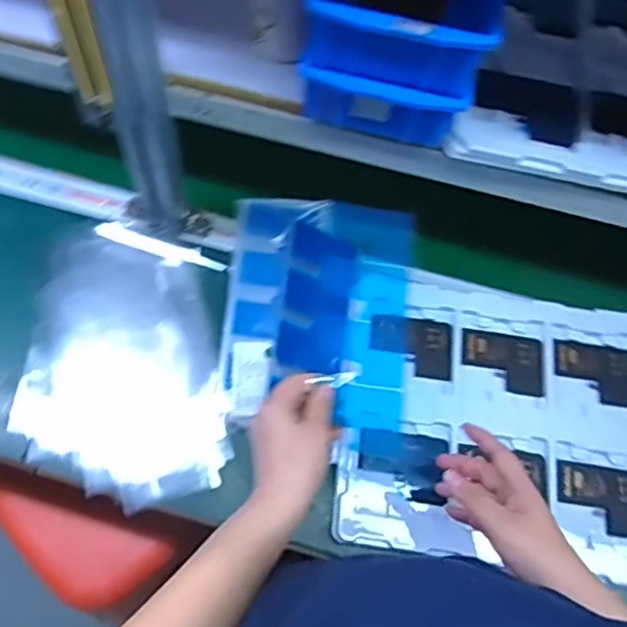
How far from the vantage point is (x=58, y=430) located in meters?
0.63

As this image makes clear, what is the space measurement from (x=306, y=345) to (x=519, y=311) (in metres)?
0.24

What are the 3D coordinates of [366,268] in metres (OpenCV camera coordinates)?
(0.060, -0.052, 0.711)

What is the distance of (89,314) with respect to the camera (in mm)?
670

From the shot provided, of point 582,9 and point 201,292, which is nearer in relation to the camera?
point 582,9

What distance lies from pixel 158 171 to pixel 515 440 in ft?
1.50

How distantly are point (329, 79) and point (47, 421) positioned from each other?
445 mm

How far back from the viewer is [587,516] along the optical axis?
2.103 feet

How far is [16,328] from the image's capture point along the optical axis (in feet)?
2.28

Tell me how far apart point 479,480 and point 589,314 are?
257mm

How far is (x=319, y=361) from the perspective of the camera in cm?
65.7

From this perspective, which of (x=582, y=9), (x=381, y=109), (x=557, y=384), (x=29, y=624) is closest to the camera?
(x=381, y=109)

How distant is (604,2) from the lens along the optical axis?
2.097 ft

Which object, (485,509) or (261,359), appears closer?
(485,509)

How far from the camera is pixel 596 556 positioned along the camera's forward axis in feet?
2.06

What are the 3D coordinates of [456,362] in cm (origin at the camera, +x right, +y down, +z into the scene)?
(15.3, 5.2, 68.6)

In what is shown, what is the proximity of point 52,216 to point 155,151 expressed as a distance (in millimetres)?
219

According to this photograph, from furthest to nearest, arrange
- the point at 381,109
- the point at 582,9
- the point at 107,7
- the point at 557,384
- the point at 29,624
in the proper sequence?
1. the point at 29,624
2. the point at 557,384
3. the point at 582,9
4. the point at 381,109
5. the point at 107,7

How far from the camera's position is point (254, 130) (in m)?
0.58

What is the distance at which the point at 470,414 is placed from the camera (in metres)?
0.66

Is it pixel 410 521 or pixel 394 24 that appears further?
pixel 410 521

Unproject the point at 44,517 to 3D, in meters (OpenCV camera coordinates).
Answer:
(-0.368, 0.279, 0.830)

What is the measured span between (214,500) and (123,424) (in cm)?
12.6
